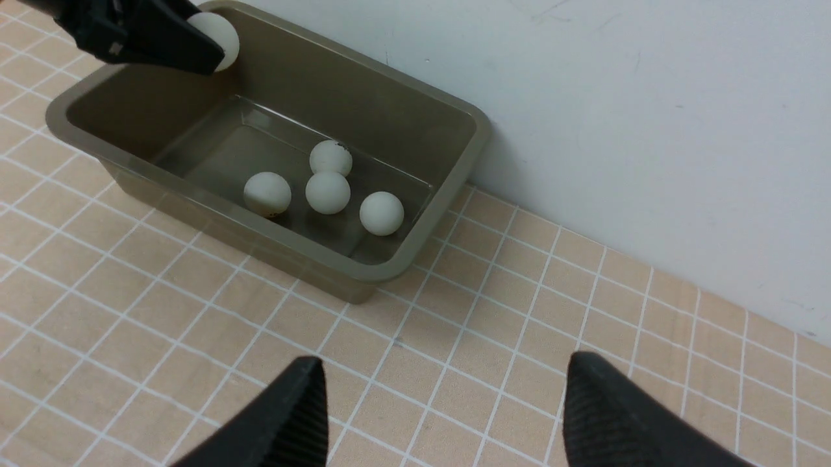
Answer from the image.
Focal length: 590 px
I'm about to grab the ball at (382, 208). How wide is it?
Just about 40 millimetres.
